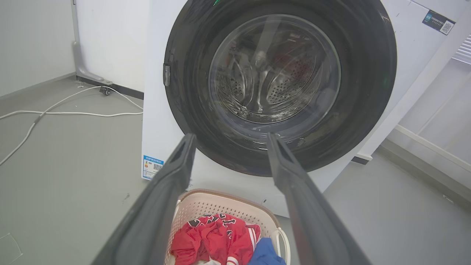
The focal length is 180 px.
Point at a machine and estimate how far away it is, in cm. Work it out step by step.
Location: (295, 68)
Edge pixels: (144, 108), (391, 108)
Span in the image = 391 - 144 = 247 px
Real span ≈ 63.6 cm
Distance from the camera = focal length × real span / span in the image = 180 × 63.6 / 247 = 46.3 cm
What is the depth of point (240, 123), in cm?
53.0
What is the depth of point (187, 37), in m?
0.366
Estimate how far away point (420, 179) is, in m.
1.312
